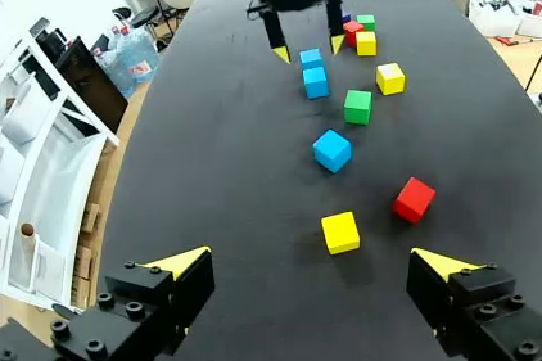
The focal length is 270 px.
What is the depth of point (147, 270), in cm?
7.8
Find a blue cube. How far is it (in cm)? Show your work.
Position in the image: (332, 148)
Endpoints: (319, 137), (344, 163)
Size in the image = √((344 − 319)² + (163 − 137)²) = 36 px
Actual size ≈ 4.0 cm
Depth = focal length × actual size ÷ size in the image = 270 × 4.0 ÷ 36 = 30.0 cm
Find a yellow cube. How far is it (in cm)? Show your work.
Position in the image: (340, 231)
Endpoints: (336, 215), (345, 250)
Size in the image = √((345 − 336)² + (250 − 215)²) = 36 px
Actual size ≈ 3.4 cm
Depth = focal length × actual size ÷ size in the image = 270 × 3.4 ÷ 36 = 25.5 cm
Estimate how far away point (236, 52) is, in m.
0.484
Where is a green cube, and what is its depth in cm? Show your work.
Position in the image: (357, 102)
Endpoints: (356, 123), (358, 91)
Size in the image = √((358 − 356)² + (123 − 91)²) = 32 px
Actual size ≈ 4.0 cm
Depth = focal length × actual size ÷ size in the image = 270 × 4.0 ÷ 32 = 33.8 cm
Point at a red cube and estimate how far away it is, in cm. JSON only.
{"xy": [415, 198], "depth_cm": 24.8}
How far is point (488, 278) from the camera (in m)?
0.071
